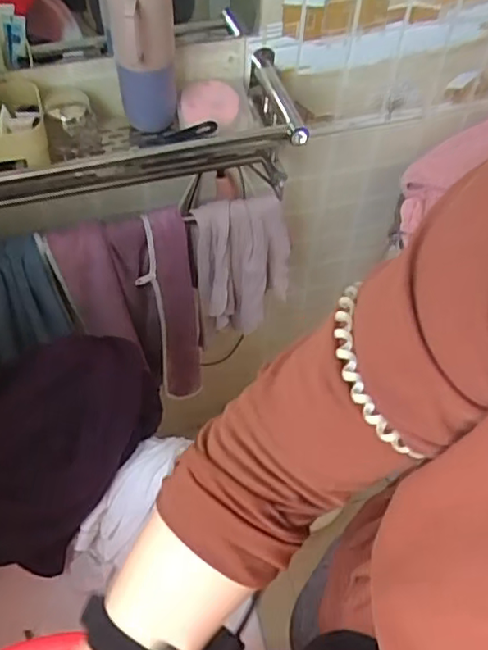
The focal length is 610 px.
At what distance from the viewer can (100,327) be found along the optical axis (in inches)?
34.80

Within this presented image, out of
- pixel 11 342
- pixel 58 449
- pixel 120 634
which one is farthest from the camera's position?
pixel 11 342

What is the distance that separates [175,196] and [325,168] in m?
0.237

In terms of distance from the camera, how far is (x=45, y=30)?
4.302 ft

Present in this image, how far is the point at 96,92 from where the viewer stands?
0.730m

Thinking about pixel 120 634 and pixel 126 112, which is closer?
pixel 120 634

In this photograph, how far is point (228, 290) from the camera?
2.964 ft

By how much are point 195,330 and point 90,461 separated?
392 millimetres

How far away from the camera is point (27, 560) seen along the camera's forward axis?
644 mm

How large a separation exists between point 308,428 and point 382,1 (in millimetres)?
668

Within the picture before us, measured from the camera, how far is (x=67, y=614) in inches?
27.64

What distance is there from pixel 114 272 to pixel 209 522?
1.719 ft

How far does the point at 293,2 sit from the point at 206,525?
63.3 cm

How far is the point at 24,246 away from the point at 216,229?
0.801 feet

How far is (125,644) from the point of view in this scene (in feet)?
1.174

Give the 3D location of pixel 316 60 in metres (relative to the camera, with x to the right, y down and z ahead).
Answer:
(0.094, -0.344, 0.799)

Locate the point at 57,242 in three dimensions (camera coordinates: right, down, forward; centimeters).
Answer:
(-23.6, -10.5, 76.4)

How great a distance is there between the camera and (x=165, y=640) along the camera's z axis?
1.186 ft

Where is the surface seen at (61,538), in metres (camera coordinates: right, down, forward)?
(-0.199, 0.234, 0.651)

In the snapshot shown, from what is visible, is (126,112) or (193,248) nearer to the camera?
(126,112)

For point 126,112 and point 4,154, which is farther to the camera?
point 126,112

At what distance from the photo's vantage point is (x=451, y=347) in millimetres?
259

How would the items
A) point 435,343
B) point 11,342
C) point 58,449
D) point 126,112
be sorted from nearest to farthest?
point 435,343, point 58,449, point 126,112, point 11,342
